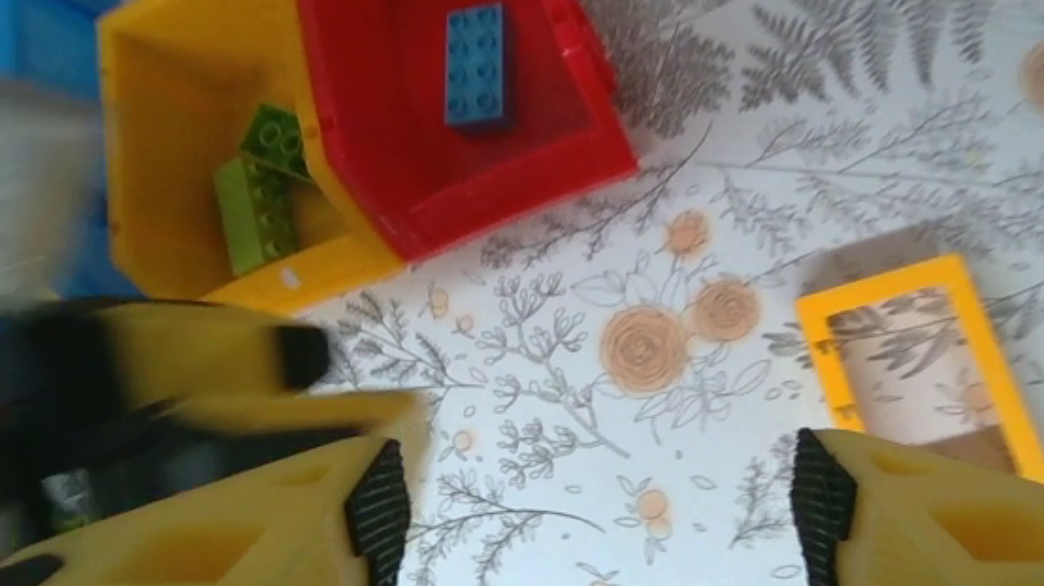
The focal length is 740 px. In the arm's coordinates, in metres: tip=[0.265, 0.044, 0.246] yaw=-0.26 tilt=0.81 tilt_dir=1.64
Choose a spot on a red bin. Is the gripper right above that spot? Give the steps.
Red bin: at (547, 174)
Going straight down, the gripper lands at: (776, 439)
Error right in the image ≈ -0.085 m
Error up in the image ≈ 0.112 m
Image right, in the arm's axes = (cos(yaw), sin(yaw)) = (cos(-0.26), sin(-0.26)) = (0.966, -0.257)
Image up, in the arm's axes = (-sin(yaw), cos(yaw)) = (0.257, 0.966)
Move = error right × image right + error up × image up = -0.085 × (0.966, -0.257) + 0.112 × (0.257, 0.966) = (-0.053, 0.130) m
New position = tip + move = (0.265, 0.044) + (-0.053, 0.130) = (0.212, 0.174) m
Distance to move = √((-0.053)² + 0.130²) = 0.140 m
Lined up (within 0.02 m)? 0.140 ≥ 0.02, so no
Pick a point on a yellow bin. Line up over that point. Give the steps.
Yellow bin: at (159, 95)
Going straight down, the gripper lands at: (776, 439)
Error right in the image ≈ -0.302 m
Error up in the image ≈ 0.178 m
Image right, in the arm's axes = (cos(yaw), sin(yaw)) = (cos(-0.26), sin(-0.26)) = (0.966, -0.257)
Image up, in the arm's axes = (-sin(yaw), cos(yaw)) = (0.257, 0.966)
Move = error right × image right + error up × image up = -0.302 × (0.966, -0.257) + 0.178 × (0.257, 0.966) = (-0.246, 0.250) m
New position = tip + move = (0.265, 0.044) + (-0.246, 0.250) = (0.019, 0.294) m
Distance to move = √((-0.246)² + 0.250²) = 0.351 m
Lined up to begin with (within 0.02 m)? 0.351 ≥ 0.02, so no
